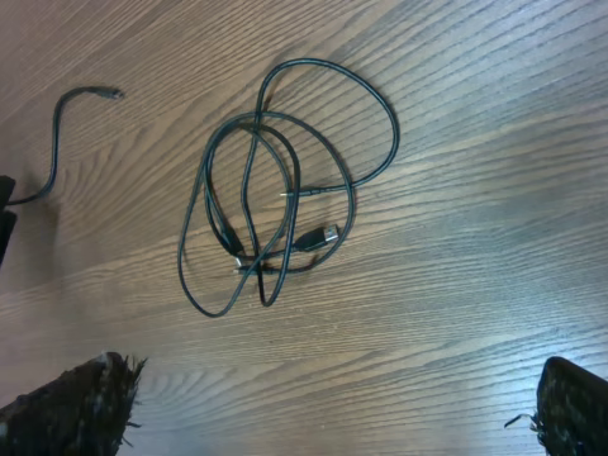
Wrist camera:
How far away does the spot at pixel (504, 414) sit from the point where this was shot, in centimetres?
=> 34.6 centimetres.
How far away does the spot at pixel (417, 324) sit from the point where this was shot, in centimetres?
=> 36.2 centimetres.
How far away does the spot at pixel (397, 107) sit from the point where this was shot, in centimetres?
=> 32.1 centimetres.
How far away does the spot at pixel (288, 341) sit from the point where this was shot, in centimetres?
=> 43.5 centimetres.
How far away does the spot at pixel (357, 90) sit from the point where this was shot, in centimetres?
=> 33.2 centimetres.
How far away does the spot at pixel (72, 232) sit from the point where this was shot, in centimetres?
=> 54.9 centimetres.
